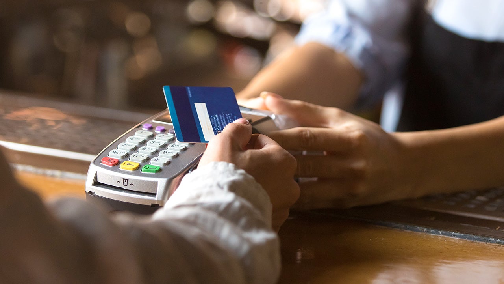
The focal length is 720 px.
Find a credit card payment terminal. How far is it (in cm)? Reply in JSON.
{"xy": [150, 163], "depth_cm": 53.0}
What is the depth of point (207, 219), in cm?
45.2
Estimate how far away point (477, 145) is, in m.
0.676
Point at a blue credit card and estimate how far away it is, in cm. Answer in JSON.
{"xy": [200, 111], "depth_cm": 56.6}
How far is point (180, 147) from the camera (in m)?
0.549
